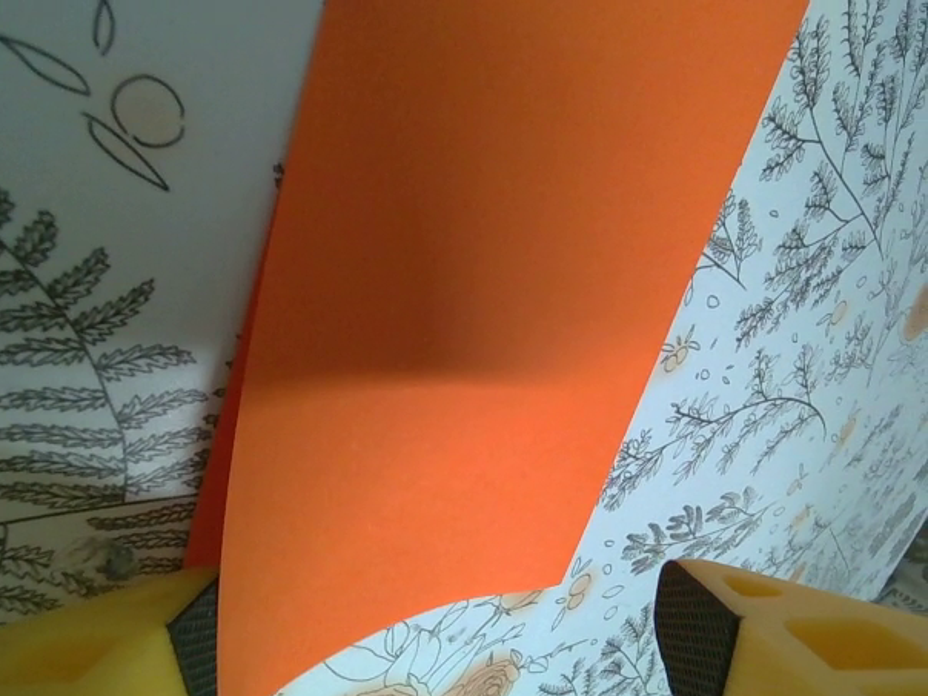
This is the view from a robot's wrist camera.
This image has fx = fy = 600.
### Give me the in-plane correction for aiming the gripper at the orange sheet at (513, 168).
Translate 1.0 cm right and 5.9 cm up.

### What left-right shift would put the TCP in line with the paper at (123, 123)?
Estimate: 3.6 cm left.

### How much more forward travel do the fingers need to be level with the orange sheet at (513, 168)?
About 3.1 cm along the axis.

